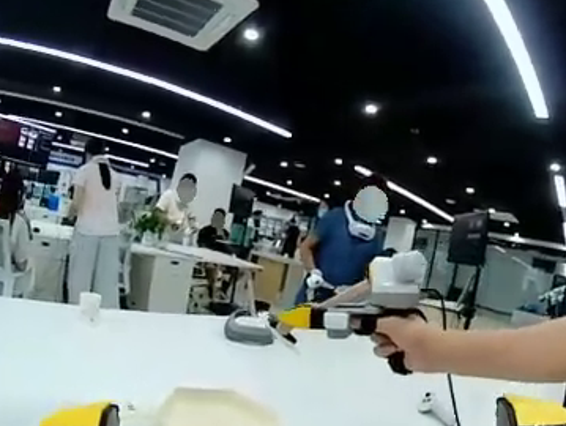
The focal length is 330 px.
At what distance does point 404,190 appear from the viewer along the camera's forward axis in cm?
542.8

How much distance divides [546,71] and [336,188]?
13.090 feet

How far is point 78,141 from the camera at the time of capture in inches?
224.86

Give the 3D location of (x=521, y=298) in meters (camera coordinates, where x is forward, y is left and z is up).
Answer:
(4.331, -3.913, -1.316)

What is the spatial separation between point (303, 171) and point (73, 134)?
4663 millimetres

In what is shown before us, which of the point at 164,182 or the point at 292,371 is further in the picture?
the point at 164,182

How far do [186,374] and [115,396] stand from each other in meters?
0.203

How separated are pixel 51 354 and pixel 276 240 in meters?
5.204

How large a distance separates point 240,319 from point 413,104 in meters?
3.110

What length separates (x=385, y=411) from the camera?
65.1 centimetres

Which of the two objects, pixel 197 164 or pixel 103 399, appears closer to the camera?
pixel 103 399

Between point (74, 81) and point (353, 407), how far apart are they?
543.5cm

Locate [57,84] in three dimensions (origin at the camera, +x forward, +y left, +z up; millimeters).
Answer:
(4191, 3627, 2167)

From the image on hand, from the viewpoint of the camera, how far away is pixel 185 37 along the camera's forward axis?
93.08 inches

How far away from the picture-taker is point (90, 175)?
1976 millimetres

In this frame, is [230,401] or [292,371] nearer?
[230,401]

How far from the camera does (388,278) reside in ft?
1.308

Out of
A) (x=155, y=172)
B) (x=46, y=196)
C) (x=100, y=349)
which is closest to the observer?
(x=100, y=349)

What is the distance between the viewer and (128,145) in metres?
6.030

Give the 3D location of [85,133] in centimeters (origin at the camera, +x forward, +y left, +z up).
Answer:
(572.8, 394.1, 168.4)

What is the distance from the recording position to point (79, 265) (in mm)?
1983

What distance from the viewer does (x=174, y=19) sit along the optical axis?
212.0 centimetres

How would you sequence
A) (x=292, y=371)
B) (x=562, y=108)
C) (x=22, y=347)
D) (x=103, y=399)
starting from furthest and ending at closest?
(x=562, y=108), (x=292, y=371), (x=22, y=347), (x=103, y=399)
